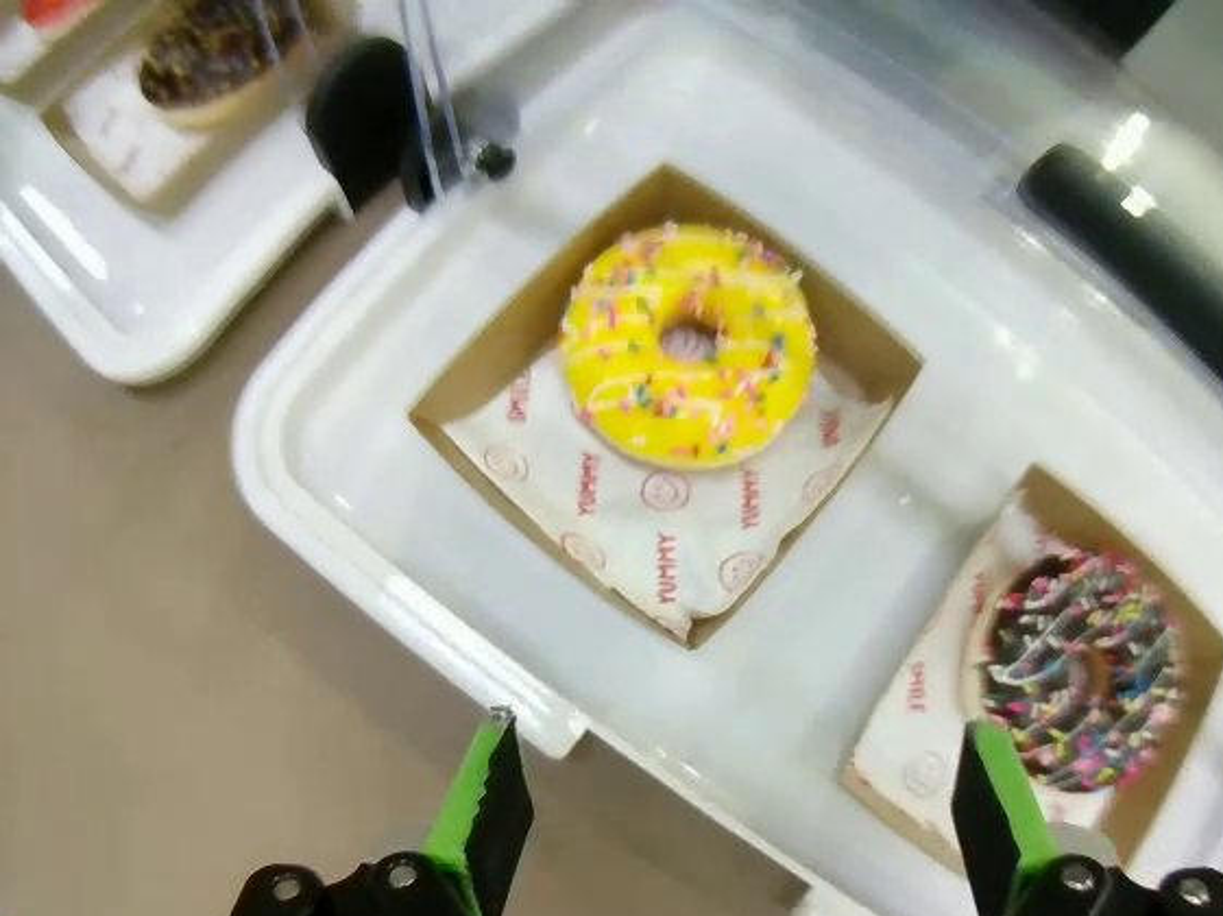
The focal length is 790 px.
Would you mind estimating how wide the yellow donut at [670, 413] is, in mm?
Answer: around 91 mm
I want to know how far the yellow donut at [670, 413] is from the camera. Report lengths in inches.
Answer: around 10.5 in
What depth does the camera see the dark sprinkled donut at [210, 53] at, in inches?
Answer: around 10.9 in
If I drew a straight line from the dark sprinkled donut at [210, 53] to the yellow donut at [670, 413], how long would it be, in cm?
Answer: around 29.8 cm
